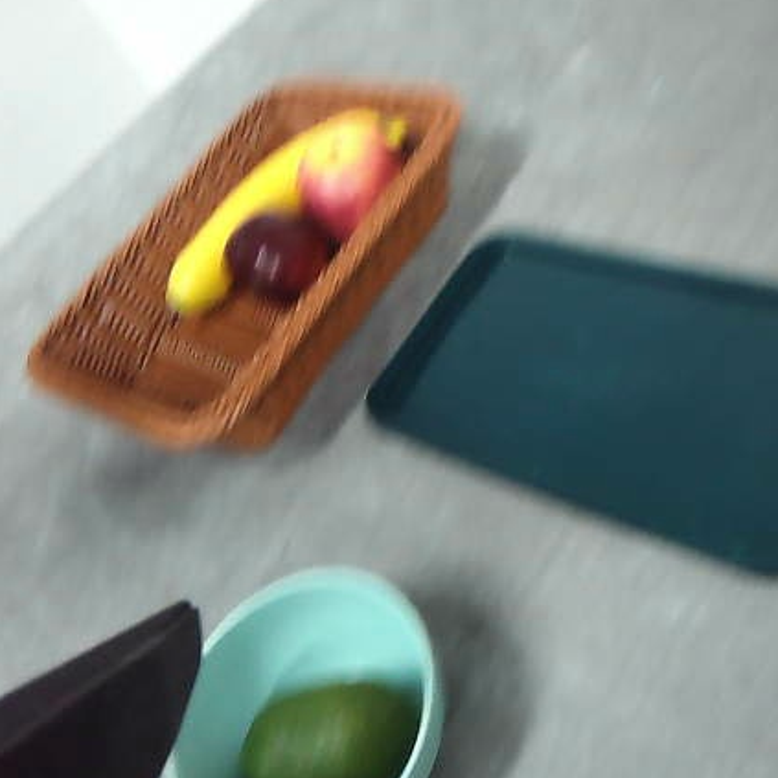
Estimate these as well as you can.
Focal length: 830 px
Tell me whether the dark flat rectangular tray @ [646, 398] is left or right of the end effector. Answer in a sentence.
That's right.

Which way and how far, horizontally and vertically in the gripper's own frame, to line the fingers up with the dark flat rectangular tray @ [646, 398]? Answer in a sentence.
Go 2.9 inches right and 2.8 inches down.

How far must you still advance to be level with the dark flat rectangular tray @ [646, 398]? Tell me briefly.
12.1 inches from the fingertips.

